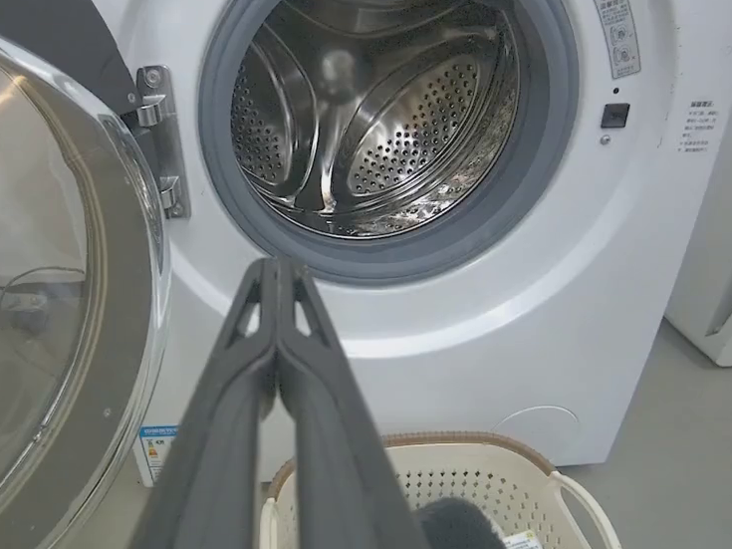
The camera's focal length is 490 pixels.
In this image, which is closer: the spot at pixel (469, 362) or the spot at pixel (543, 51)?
The spot at pixel (543, 51)
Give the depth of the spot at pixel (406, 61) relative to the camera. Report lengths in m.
0.746m
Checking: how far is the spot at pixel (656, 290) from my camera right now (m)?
0.549m
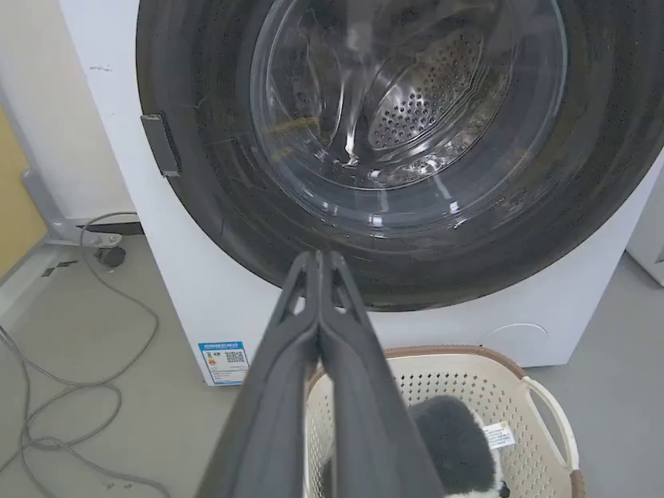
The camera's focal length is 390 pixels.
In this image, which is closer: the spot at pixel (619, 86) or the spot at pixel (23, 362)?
The spot at pixel (619, 86)
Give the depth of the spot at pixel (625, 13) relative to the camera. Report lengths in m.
0.298m
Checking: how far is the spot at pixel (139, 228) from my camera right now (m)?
1.065m
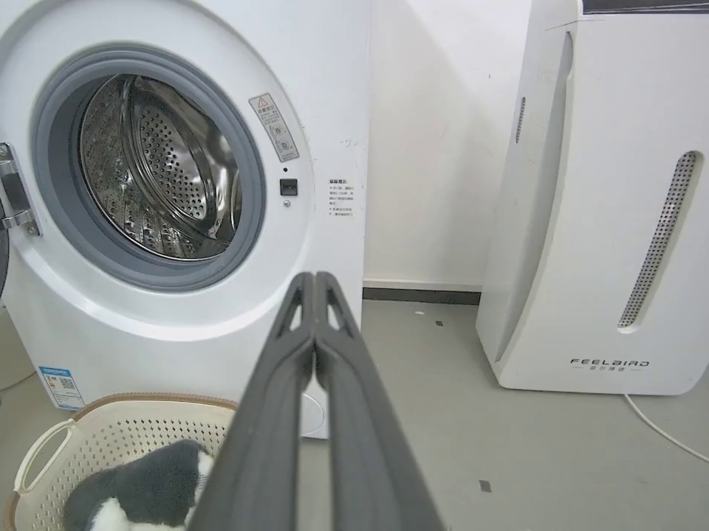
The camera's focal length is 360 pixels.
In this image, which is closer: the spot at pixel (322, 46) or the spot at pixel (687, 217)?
The spot at pixel (322, 46)
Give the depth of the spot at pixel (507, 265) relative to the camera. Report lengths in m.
0.753m
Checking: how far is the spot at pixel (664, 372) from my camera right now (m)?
0.747m
